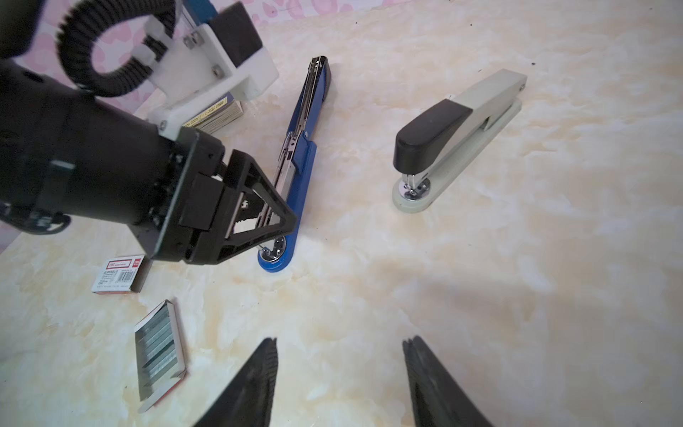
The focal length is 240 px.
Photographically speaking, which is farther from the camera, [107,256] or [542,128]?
[107,256]

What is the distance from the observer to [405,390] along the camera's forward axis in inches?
6.31

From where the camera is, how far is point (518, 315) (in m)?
0.160

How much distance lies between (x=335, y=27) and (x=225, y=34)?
36.0 centimetres

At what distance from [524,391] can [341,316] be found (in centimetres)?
12.3

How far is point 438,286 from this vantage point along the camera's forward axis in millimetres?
184

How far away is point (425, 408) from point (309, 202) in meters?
0.205

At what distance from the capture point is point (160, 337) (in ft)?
0.747

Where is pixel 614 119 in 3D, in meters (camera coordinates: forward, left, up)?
(0.201, -0.232, 0.074)

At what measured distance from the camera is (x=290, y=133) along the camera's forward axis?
0.924ft

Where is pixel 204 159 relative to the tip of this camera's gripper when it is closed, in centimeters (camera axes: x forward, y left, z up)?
(2.7, 6.8, 7.6)

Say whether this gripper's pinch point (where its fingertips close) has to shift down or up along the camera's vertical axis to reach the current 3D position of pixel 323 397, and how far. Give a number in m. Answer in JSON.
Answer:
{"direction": "down", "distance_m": 0.074}

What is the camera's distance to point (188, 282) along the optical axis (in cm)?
26.0

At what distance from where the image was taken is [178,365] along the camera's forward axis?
0.692 feet

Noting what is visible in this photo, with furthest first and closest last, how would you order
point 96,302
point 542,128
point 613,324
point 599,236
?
point 96,302, point 542,128, point 599,236, point 613,324

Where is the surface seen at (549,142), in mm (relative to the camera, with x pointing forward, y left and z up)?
(209, -184, 58)

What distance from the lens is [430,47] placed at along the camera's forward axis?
321 millimetres

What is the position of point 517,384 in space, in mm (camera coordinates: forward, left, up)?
(145, -108, -97)

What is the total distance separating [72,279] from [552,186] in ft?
1.836

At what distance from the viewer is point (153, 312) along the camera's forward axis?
24.3 centimetres

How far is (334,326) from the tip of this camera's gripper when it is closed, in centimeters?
10.5

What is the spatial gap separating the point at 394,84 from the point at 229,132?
25.5cm

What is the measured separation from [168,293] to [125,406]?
0.094 m

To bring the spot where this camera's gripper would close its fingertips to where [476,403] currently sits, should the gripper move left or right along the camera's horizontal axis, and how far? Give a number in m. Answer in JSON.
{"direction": "right", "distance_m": 0.085}

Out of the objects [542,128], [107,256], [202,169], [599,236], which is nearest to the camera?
[202,169]

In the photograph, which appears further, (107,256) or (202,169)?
(107,256)

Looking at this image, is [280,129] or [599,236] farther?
[280,129]
